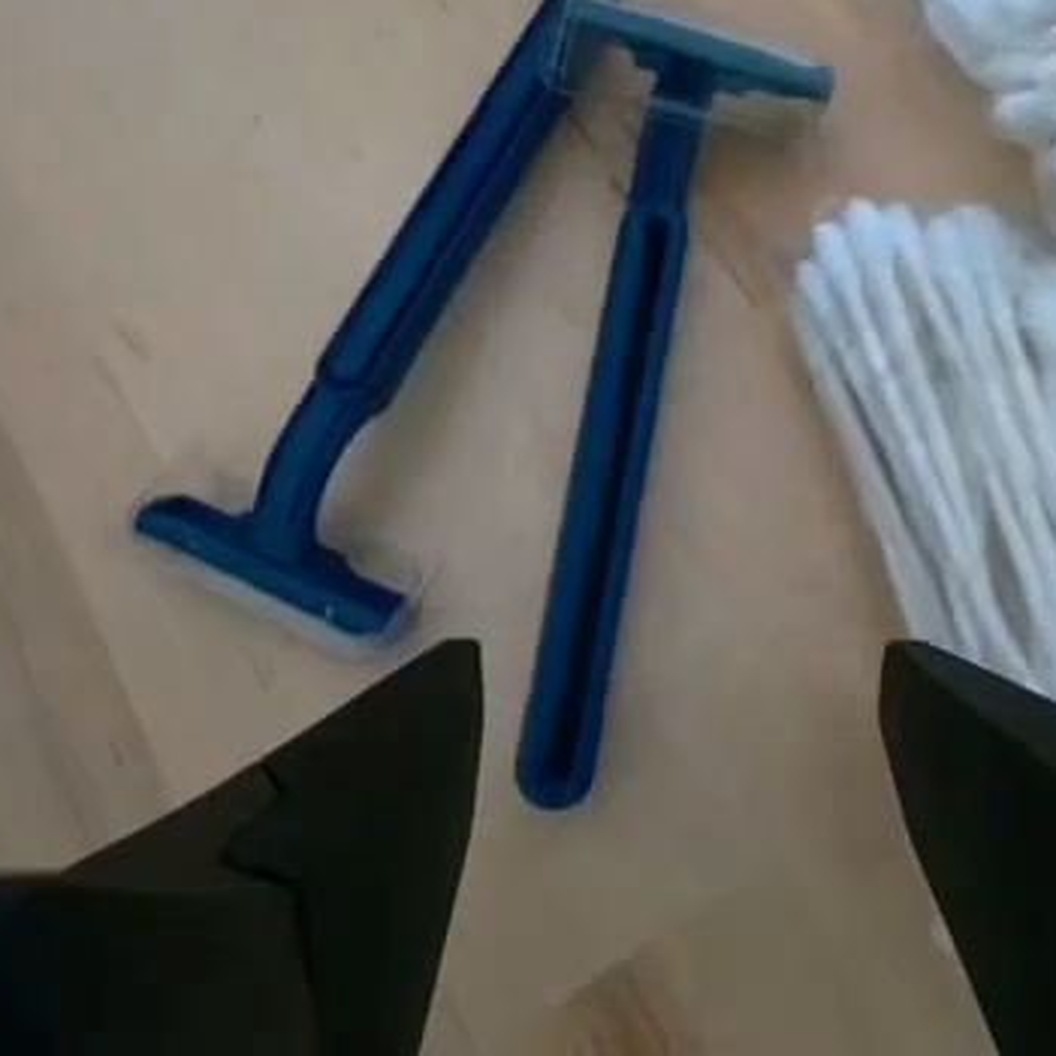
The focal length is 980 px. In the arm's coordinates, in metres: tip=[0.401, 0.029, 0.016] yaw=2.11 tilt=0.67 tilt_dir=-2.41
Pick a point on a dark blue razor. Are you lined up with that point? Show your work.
Dark blue razor: pixel (707, 64)
Going straight down, the gripper lands at: (701, 718)
Error right in the image ≈ 0.004 m
Error up in the image ≈ 0.093 m
Image right, in the arm's axes = (cos(yaw), sin(yaw)) = (cos(2.11), sin(2.11)) = (-0.513, 0.858)
Image up, in the arm's axes = (-sin(yaw), cos(yaw)) = (-0.858, -0.513)
Move = error right × image right + error up × image up = 0.004 × (-0.513, 0.858) + 0.093 × (-0.858, -0.513) = (-0.082, -0.044) m
Goal = tip + move = (0.401, 0.029) + (-0.082, -0.044) = (0.319, -0.015) m
Distance to move = √((-0.082)² + (-0.044)²) = 0.093 m
Lined up (within 0.02 m)? 0.093 ≥ 0.02, so no
